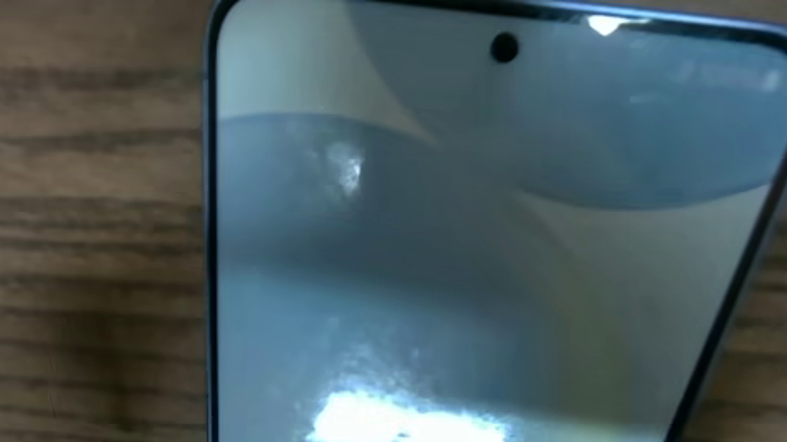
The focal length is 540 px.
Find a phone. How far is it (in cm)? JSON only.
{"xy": [500, 168], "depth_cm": 7.1}
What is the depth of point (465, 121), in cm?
6.9
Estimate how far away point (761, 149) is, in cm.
6.7
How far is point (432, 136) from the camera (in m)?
0.07
